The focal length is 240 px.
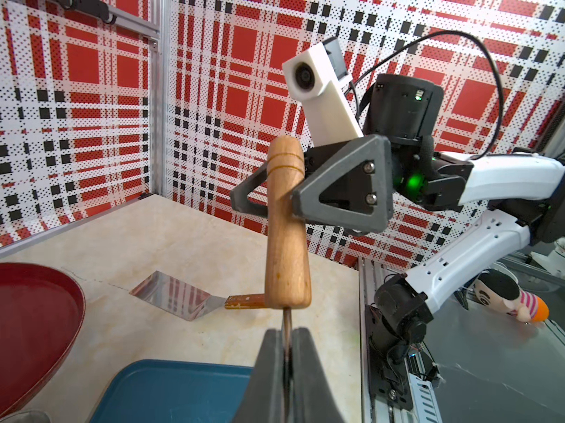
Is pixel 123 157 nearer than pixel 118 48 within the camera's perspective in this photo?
No

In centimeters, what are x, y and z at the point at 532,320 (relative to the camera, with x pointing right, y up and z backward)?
(70.2, -28.7, -65.8)

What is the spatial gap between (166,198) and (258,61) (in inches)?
19.74

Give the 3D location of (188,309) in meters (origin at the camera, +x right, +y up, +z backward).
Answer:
(-0.179, -0.175, -0.458)

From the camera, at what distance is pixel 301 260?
0.12 m

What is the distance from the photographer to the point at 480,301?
683mm

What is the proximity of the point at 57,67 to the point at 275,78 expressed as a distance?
0.49 m

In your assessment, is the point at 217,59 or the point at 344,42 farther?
the point at 217,59

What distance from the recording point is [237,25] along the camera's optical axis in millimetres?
643

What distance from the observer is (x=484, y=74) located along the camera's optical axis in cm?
54.3

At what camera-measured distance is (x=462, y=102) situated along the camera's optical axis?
0.57 m

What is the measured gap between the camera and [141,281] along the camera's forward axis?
1.605ft

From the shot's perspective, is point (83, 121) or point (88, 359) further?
point (83, 121)

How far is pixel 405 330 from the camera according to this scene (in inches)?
15.47

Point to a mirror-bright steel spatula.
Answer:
(177, 296)

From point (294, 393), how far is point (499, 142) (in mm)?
769

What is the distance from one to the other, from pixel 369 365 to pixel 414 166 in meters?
0.35

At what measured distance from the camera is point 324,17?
1.920ft
